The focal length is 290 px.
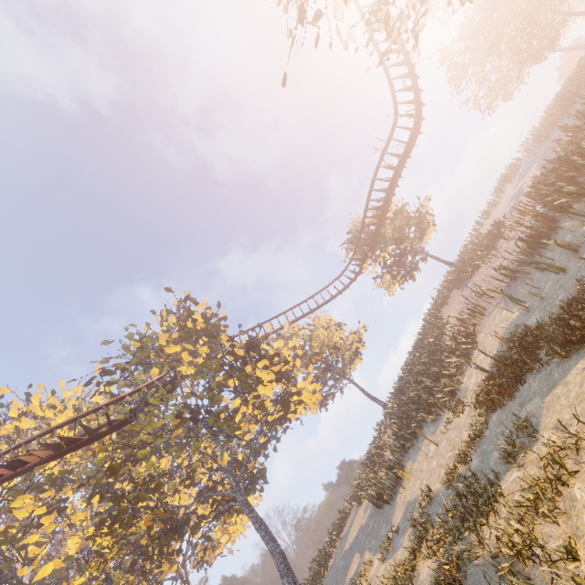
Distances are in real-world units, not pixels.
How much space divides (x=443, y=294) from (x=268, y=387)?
868 inches

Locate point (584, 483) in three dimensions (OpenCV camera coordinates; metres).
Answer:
(4.34, 2.83, 4.34)

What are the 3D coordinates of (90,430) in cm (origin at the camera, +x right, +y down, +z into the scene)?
(-990, 677, 1430)

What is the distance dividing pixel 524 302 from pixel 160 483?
18821 mm

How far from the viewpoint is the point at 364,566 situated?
39.9 ft

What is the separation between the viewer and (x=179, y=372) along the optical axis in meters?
21.1

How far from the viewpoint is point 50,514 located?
20.3 metres

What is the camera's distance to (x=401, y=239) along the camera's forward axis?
982 inches

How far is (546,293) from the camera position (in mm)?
9906

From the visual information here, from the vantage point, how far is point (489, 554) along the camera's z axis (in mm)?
5504

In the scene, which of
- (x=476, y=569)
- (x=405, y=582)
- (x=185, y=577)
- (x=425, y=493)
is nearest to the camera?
(x=476, y=569)

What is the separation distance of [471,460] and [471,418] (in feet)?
7.65

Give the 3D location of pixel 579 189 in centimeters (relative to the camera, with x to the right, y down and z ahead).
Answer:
(991, -355, 1009)

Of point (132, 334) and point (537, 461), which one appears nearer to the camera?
point (537, 461)

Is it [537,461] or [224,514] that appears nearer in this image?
[537,461]

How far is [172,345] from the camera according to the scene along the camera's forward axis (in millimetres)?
19422

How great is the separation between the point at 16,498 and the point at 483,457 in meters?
27.9

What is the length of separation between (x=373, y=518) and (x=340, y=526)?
9.33 meters

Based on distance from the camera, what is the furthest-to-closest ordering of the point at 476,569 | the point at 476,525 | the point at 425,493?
1. the point at 425,493
2. the point at 476,525
3. the point at 476,569

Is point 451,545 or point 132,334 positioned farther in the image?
point 132,334

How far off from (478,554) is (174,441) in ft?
44.2

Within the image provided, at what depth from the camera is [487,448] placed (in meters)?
8.08

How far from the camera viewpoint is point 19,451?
23.2m
